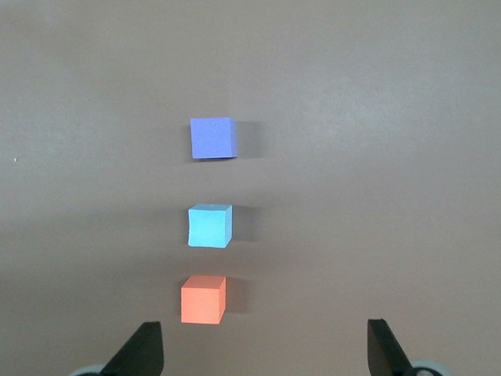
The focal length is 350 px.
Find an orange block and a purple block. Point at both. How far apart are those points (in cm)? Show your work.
Orange block: pixel (203, 300), depth: about 55.9 cm
Purple block: pixel (213, 137), depth: about 52.4 cm
Gap across the image: about 25.6 cm
Depth gap = 55.9 - 52.4 = 3.5 cm
Total distance = sqrt(gap across the image^2 + depth gap^2) = sqrt(25.6^2 + 3.5^2) = 25.8 cm
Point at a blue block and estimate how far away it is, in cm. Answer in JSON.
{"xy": [210, 227], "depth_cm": 53.4}
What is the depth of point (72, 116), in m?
0.577
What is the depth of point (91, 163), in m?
0.588
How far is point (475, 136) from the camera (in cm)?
57.5
